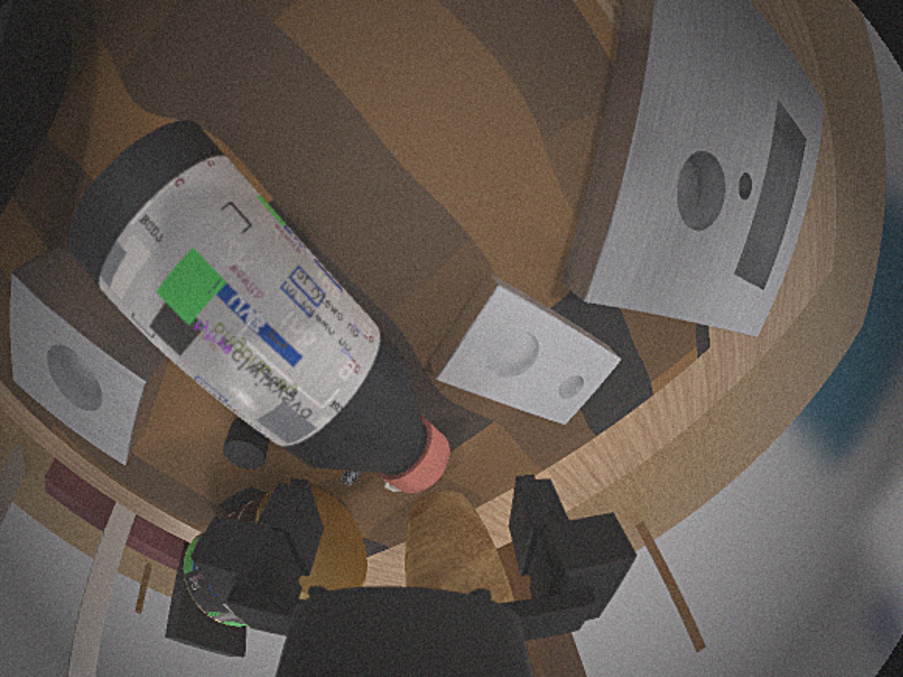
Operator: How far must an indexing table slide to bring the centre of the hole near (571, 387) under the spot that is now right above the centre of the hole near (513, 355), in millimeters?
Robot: 39
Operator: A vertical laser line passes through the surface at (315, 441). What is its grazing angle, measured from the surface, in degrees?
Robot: 88
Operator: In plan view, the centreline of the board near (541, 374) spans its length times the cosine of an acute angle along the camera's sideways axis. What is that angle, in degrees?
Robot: 32
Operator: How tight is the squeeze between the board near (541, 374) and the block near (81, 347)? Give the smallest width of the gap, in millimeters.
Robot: 109
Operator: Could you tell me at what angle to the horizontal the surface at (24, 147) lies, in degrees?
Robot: 56
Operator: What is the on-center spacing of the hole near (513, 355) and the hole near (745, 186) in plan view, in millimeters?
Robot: 138
